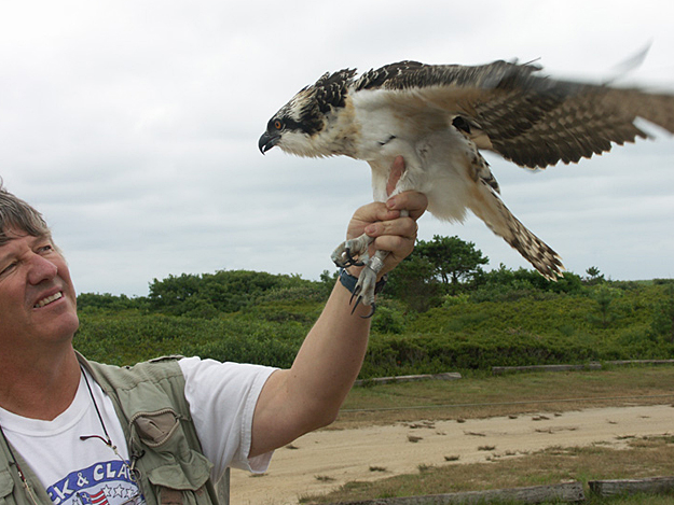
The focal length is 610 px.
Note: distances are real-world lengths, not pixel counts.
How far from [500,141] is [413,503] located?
4391 millimetres

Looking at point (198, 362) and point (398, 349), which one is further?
point (398, 349)

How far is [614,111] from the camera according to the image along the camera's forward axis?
1.98 m

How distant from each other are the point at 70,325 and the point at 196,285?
2130cm

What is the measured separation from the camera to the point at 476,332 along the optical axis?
17.6 meters

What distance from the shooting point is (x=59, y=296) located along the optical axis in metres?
1.85

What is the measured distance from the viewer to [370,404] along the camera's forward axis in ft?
36.9

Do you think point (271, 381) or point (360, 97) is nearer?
point (271, 381)

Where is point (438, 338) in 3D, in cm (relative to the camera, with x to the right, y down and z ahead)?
(254, 216, 1520)

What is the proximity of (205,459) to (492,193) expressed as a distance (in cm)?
190

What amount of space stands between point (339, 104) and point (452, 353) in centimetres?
1236

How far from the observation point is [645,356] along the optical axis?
15.6m

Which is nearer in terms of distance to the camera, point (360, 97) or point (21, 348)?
point (21, 348)

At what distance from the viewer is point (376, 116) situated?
267cm

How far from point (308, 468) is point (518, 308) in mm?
13432

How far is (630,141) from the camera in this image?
223cm

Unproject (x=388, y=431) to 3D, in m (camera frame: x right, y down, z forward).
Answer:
(0.82, 2.82, 9.56)

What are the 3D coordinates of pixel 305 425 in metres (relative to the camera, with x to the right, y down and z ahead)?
(-0.10, 0.57, 2.00)

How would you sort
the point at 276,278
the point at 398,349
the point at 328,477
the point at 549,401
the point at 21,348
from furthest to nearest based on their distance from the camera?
1. the point at 276,278
2. the point at 398,349
3. the point at 549,401
4. the point at 328,477
5. the point at 21,348

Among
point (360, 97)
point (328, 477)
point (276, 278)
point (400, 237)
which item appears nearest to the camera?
point (400, 237)

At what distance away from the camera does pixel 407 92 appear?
2.38 meters

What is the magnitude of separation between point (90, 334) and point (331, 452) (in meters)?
7.91

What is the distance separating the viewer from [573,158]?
2.66 meters
